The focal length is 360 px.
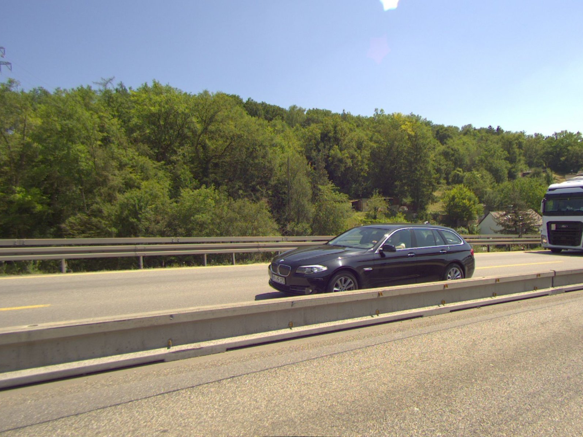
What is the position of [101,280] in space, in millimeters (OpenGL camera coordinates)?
(-4380, -1377, -8400)

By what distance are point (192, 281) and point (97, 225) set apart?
44.5m

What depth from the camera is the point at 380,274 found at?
6.64 m

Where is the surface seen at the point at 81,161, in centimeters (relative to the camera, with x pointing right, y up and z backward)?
(-2787, 731, -4833)

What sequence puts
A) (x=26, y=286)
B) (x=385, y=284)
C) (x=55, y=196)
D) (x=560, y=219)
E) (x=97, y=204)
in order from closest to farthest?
(x=385, y=284) < (x=26, y=286) < (x=560, y=219) < (x=97, y=204) < (x=55, y=196)

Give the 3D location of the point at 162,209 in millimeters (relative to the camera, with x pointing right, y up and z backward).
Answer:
(-16738, 1065, -46977)

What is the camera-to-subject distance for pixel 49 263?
43.8 meters

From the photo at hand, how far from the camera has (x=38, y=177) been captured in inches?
1894

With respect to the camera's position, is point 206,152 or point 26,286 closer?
point 26,286

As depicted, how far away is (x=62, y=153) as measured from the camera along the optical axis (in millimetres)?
44650

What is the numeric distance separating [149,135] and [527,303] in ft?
198

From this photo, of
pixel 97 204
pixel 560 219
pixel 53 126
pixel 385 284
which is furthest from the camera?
pixel 53 126

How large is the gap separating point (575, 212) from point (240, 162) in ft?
153

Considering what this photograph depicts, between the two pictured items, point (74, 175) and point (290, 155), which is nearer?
point (74, 175)

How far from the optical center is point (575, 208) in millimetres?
18681

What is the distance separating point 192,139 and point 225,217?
1949 centimetres

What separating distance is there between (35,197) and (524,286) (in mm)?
55803

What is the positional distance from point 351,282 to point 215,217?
39090 mm

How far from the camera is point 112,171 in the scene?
47.5 meters

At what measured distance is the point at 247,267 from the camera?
35.2 ft

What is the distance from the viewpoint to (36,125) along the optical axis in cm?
4660

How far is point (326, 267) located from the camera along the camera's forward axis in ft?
23.4

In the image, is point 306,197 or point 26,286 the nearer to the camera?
point 26,286
